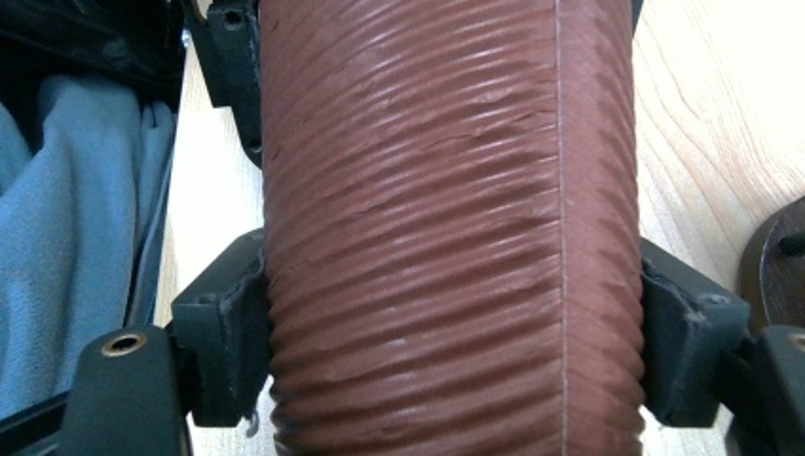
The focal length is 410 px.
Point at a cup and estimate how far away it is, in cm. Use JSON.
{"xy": [428, 228], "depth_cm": 5.6}
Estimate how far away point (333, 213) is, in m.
0.061
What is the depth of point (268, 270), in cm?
7.5
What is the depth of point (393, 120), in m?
0.057
